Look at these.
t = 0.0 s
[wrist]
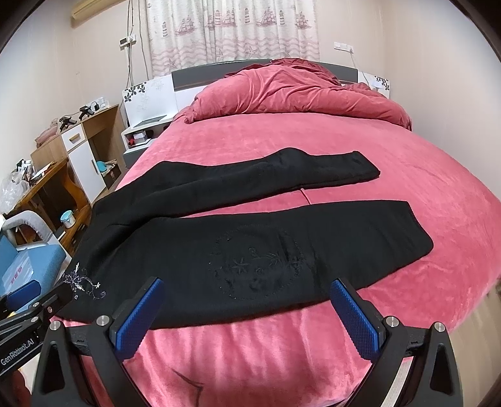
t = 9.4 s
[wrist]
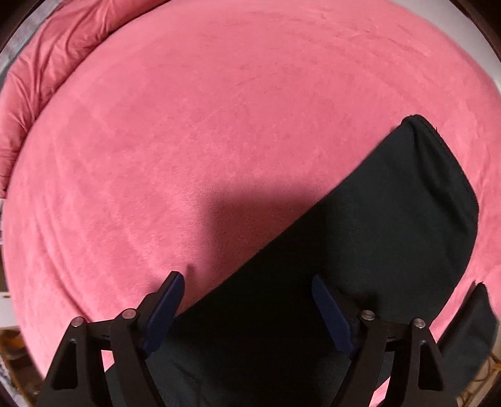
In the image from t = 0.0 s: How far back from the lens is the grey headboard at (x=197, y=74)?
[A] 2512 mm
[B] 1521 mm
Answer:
B
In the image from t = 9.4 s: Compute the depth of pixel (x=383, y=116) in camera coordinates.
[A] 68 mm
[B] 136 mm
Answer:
B
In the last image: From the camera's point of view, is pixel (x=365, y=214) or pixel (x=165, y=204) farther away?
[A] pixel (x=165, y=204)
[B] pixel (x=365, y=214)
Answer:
A
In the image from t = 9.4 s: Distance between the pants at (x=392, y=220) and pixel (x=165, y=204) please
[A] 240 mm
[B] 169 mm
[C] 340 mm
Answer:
B
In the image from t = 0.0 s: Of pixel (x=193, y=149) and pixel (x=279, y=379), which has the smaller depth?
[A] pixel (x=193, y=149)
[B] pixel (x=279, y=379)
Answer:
B
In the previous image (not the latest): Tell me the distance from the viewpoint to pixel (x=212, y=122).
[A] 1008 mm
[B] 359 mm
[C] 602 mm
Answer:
A
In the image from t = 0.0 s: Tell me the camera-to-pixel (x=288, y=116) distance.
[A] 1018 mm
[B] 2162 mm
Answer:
A
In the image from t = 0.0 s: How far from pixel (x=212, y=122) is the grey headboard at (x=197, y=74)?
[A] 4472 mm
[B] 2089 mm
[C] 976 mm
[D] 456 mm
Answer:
C
